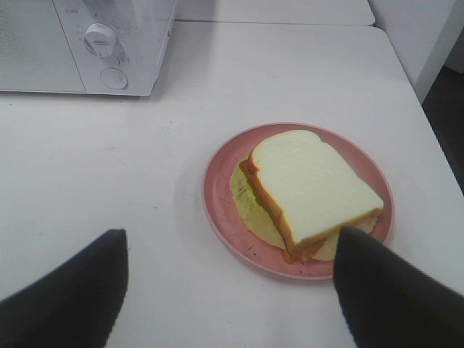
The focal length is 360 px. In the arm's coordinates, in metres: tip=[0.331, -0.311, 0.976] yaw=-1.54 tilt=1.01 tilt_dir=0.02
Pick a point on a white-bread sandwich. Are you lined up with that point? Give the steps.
White-bread sandwich: pixel (312, 193)
Where the gripper would land if lowered vertically: below the image
Offset right in the image ≈ 0.091 m
Offset up in the image ≈ 0.145 m
Image right, in the arm's axes = (cos(yaw), sin(yaw)) = (cos(-1.54), sin(-1.54)) = (0.031, -1.000)
Image up, in the arm's axes = (-sin(yaw), cos(yaw)) = (1.000, 0.031)
Move = offset right · image right + offset up · image up = 0.091 · (0.031, -1.000) + 0.145 · (1.000, 0.031) = (0.148, -0.087) m
Target = tip + move = (0.331, -0.311) + (0.148, -0.087) = (0.479, -0.398) m
Length of the move = √(0.148² + (-0.087)²) = 0.172 m
Lined up (within 0.02 m)? 0.172 ≥ 0.02, so no
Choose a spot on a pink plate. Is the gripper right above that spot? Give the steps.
Pink plate: pixel (226, 221)
Where the gripper would land if lowered vertically: below the image
Offset right in the image ≈ 0.004 m
Offset up in the image ≈ 0.138 m
Image right, in the arm's axes = (cos(yaw), sin(yaw)) = (cos(-1.54), sin(-1.54)) = (0.031, -1.000)
Image up, in the arm's axes = (-sin(yaw), cos(yaw)) = (1.000, 0.031)
Move = offset right · image right + offset up · image up = 0.004 · (0.031, -1.000) + 0.138 · (1.000, 0.031) = (0.138, 0.000) m
Target = tip + move = (0.331, -0.311) + (0.138, 0.000) = (0.469, -0.311) m
Length of the move = √(0.138² + 0.000²) = 0.138 m
Lined up (within 0.02 m)? 0.138 ≥ 0.02, so no
